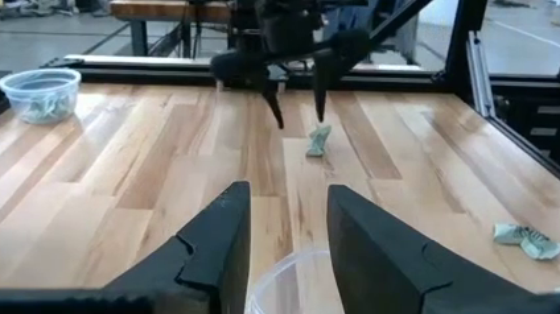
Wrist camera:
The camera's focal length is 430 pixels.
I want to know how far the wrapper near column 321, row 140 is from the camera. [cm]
Approximately 55 cm
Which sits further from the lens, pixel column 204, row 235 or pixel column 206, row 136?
Pixel column 206, row 136
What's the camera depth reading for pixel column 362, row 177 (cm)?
Approximately 49 cm
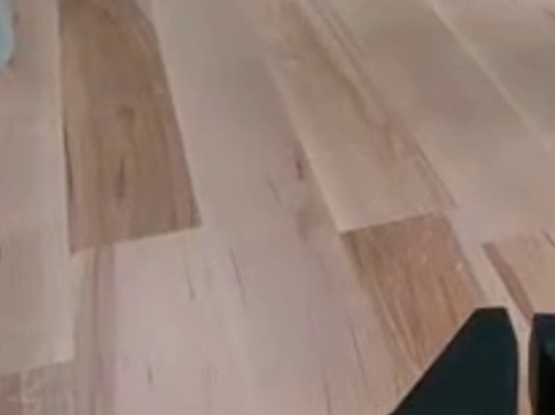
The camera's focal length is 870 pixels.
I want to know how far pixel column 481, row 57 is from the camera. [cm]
Approximately 39 cm
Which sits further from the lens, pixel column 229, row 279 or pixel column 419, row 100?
Pixel column 419, row 100
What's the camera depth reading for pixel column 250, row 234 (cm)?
Approximately 31 cm
